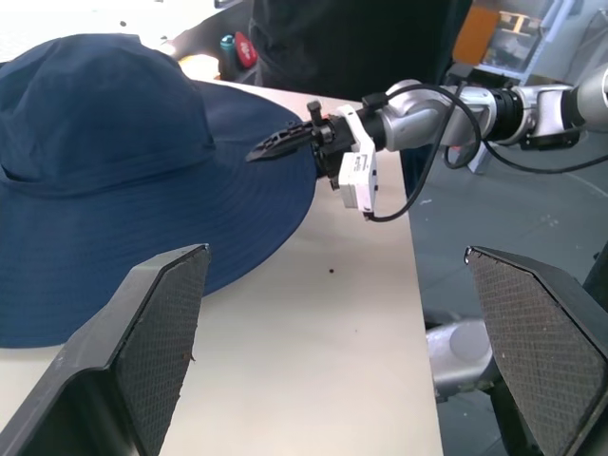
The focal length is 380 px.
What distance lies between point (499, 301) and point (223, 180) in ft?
0.94

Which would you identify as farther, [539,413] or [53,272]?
[53,272]

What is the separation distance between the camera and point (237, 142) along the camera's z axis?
0.40 meters

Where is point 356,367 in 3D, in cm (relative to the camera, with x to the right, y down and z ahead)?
(4.6, 12.0, 32.9)

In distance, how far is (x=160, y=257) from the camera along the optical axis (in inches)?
3.49

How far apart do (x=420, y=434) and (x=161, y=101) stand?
336 mm

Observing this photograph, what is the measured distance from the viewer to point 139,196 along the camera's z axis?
11.50 inches

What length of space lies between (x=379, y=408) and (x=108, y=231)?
0.25 m

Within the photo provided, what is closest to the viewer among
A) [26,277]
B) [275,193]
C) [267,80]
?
[26,277]

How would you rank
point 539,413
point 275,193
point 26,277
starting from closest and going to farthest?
point 539,413 < point 26,277 < point 275,193

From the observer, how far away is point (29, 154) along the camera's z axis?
27.8 centimetres

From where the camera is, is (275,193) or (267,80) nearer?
(275,193)

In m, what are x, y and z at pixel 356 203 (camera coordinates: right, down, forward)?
(0.046, -0.023, 0.336)

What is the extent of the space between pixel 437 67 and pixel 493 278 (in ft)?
2.81

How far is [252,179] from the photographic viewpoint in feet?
1.17

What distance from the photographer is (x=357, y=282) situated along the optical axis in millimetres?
394

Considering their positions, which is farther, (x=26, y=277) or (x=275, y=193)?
(x=275, y=193)

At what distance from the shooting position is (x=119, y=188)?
290mm

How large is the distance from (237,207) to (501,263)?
0.863 ft

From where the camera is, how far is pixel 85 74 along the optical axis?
0.27 meters

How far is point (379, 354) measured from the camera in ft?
1.11

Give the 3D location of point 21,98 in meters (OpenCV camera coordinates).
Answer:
(-0.210, -0.098, 0.276)

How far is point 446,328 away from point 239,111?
41.8cm
